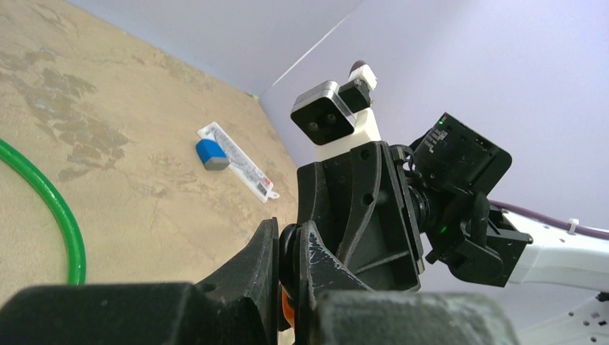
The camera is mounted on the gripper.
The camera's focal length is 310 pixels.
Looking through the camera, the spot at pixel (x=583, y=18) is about 60.5 cm away.
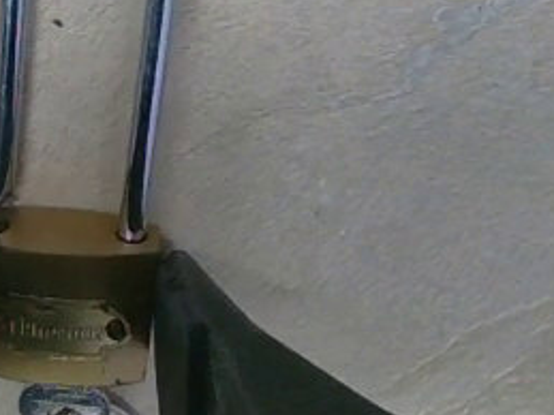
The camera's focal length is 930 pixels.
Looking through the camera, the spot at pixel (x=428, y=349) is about 16.7 cm away.
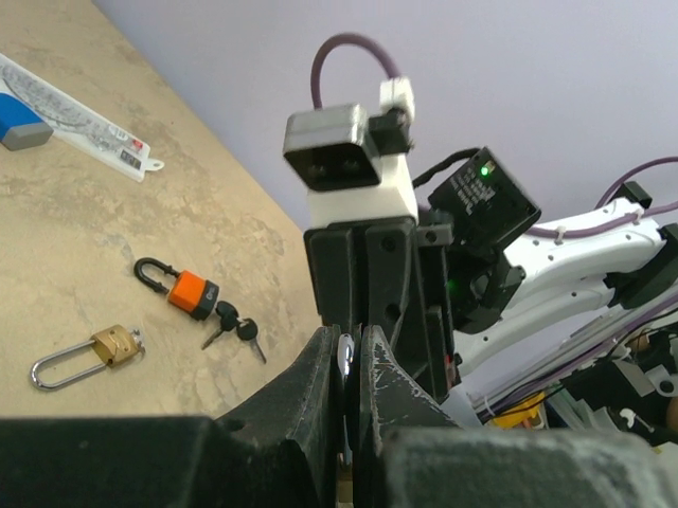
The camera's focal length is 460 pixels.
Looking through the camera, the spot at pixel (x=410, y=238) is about 21.7 cm away.
